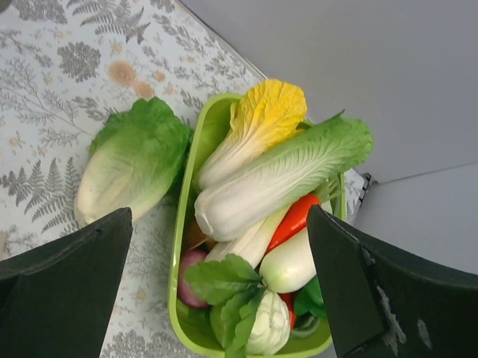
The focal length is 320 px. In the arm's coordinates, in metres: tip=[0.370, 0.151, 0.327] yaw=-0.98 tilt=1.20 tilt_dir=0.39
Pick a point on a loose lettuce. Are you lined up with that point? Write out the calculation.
Loose lettuce: pixel (130, 166)
Where the gripper would land if it went straight down: (112, 243)
Error right in the picture ≈ -0.003 m
Error up in the picture ≈ 0.080 m
Picture right, in the arm's axes = (cos(yaw), sin(yaw)) = (cos(-0.98), sin(-0.98)) = (0.557, -0.830)
Picture up, in the arm's axes = (-sin(yaw), cos(yaw)) = (0.830, 0.557)
Move = error right × picture right + error up × picture up = -0.003 × (0.557, -0.830) + 0.080 × (0.830, 0.557) = (0.065, 0.047) m
Target = tip + move = (0.370, 0.151) + (0.065, 0.047) = (0.435, 0.198) m
Length of the move = √(0.065² + 0.047²) = 0.080 m
Lined up (within 0.02 m)? 0.080 ≥ 0.02, so no
